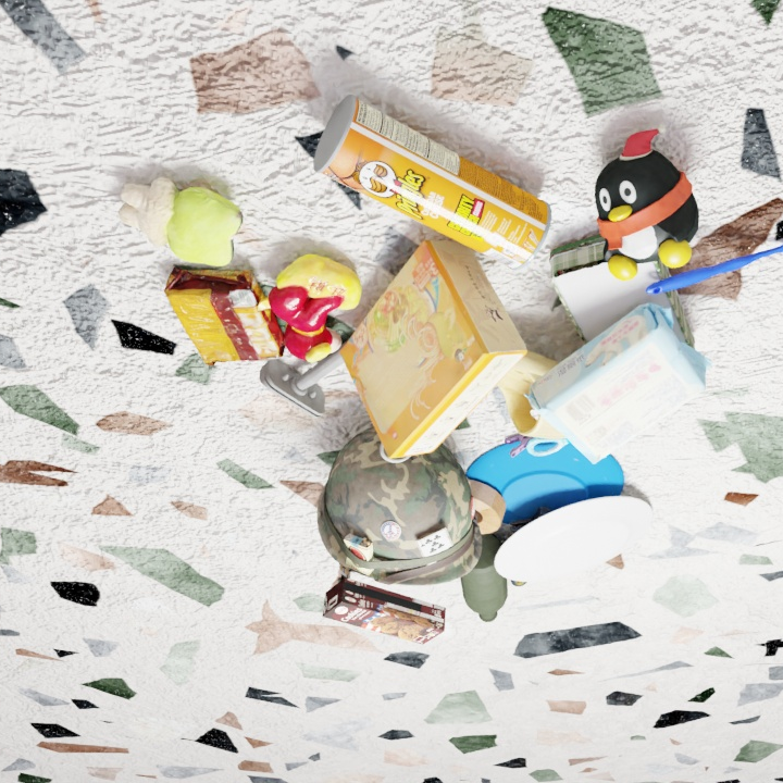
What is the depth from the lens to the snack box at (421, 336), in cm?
105.6
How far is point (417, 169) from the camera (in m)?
0.896
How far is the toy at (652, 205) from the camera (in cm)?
94.4
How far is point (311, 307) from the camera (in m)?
1.032
